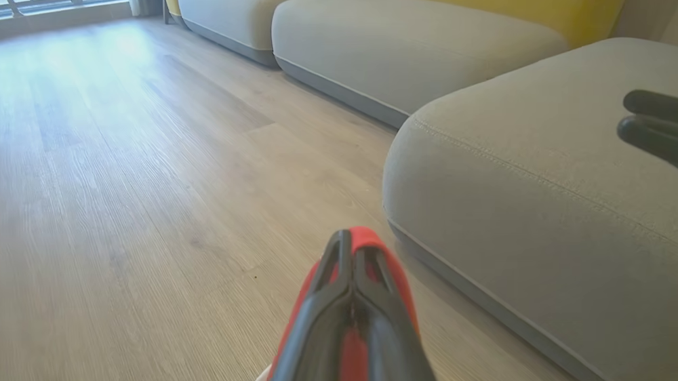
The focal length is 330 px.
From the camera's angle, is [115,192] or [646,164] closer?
[646,164]

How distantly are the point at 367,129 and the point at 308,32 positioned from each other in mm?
491

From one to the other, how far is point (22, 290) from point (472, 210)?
0.950m

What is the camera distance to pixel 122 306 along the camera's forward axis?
2.305ft

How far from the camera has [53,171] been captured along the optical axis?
3.616ft

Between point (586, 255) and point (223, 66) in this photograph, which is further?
point (223, 66)

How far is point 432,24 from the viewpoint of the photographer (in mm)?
1139

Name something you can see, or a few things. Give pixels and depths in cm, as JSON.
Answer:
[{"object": "grey seat", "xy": [582, 223], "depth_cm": 39.7}]

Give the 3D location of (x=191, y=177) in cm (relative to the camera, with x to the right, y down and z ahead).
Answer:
(-46.1, -4.1, 107.1)

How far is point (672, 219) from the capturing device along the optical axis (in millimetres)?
348

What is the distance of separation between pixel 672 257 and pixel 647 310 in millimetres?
71

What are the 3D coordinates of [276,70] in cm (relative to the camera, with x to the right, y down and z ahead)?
(-34.2, -65.5, 184.9)

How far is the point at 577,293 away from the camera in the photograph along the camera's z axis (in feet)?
1.381

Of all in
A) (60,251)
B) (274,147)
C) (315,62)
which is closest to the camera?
(60,251)

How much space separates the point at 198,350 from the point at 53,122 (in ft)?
4.265

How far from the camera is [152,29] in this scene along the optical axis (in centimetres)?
260.5

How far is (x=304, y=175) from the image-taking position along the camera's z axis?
3.506 ft

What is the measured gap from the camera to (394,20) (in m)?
1.169
